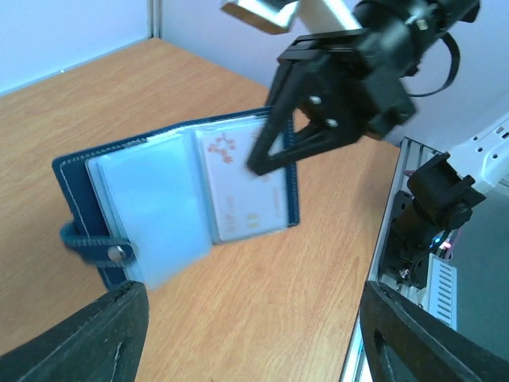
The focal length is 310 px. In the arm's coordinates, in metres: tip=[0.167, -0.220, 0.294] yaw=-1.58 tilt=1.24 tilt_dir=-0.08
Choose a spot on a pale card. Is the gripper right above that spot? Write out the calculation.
Pale card: pixel (239, 192)
Spot straight below the gripper: below the image
Error right in the image ≈ 0.003 m
Error up in the image ≈ 0.119 m
Image right, in the arm's axes = (cos(yaw), sin(yaw)) = (cos(-1.58), sin(-1.58)) = (-0.009, -1.000)
Image up, in the arm's axes = (-sin(yaw), cos(yaw)) = (1.000, -0.009)
Move = error right · image right + error up · image up = 0.003 · (-0.009, -1.000) + 0.119 · (1.000, -0.009) = (0.119, -0.004) m
Target = tip + move = (0.167, -0.220) + (0.119, -0.004) = (0.286, -0.224) m
Length of the move = √(0.119² + (-0.004)²) = 0.119 m
Lined up (within 0.02 m)? 0.119 ≥ 0.02, so no
